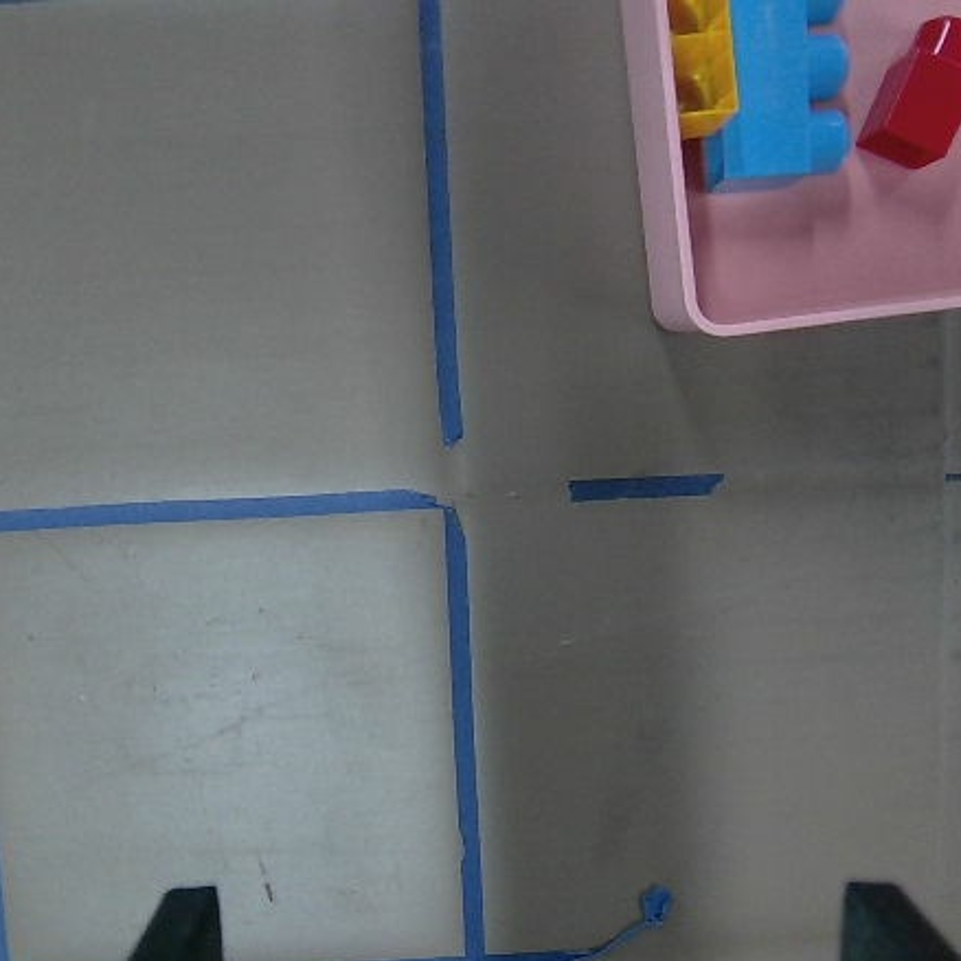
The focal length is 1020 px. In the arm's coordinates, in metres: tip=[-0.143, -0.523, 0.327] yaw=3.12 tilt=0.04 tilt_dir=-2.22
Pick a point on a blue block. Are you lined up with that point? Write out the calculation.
Blue block: at (790, 66)
Where the gripper would land: (472, 594)
Gap right in the picture ≈ 0.139 m
Gap up in the picture ≈ 0.229 m
Picture right, in the arm's axes = (cos(yaw), sin(yaw)) = (cos(3.12), sin(3.12)) = (-1.000, 0.022)
Picture up, in the arm's axes = (-sin(yaw), cos(yaw)) = (-0.022, -1.000)
Move = gap right × picture right + gap up × picture up = 0.139 × (-1.000, 0.022) + 0.229 × (-0.022, -1.000) = (-0.144, -0.226) m
Goal = tip + move = (-0.143, -0.523) + (-0.144, -0.226) = (-0.287, -0.749) m
Distance to move = √((-0.144)² + (-0.226)²) = 0.268 m
Lined up (within 0.02 m)? 0.268 ≥ 0.02, so no
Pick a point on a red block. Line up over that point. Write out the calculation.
Red block: at (926, 88)
Where the gripper would land: (472, 594)
Gap right in the picture ≈ 0.200 m
Gap up in the picture ≈ 0.220 m
Picture right, in the arm's axes = (cos(yaw), sin(yaw)) = (cos(3.12), sin(3.12)) = (-1.000, 0.022)
Picture up, in the arm's axes = (-sin(yaw), cos(yaw)) = (-0.022, -1.000)
Move = gap right × picture right + gap up × picture up = 0.200 × (-1.000, 0.022) + 0.220 × (-0.022, -1.000) = (-0.205, -0.216) m
Goal = tip + move = (-0.143, -0.523) + (-0.205, -0.216) = (-0.348, -0.739) m
Distance to move = √((-0.205)² + (-0.216)²) = 0.298 m
Lined up to begin with (within 0.02 m)? 0.298 ≥ 0.02, so no
